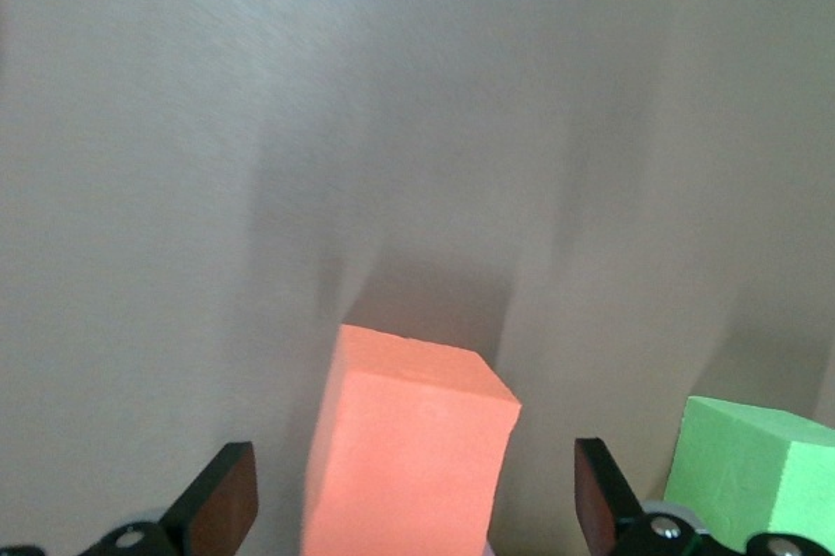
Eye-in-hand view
Query: If columns are counted from the image's left edge, is the green block at (754, 468)'s column number minus the orange block at (418, 416)'s positive or negative?
Result: Positive
Query: Would a gripper starting at the left edge of the image have less or more risk of hitting the green block at (754, 468) than one at the right edge?
Result: Less
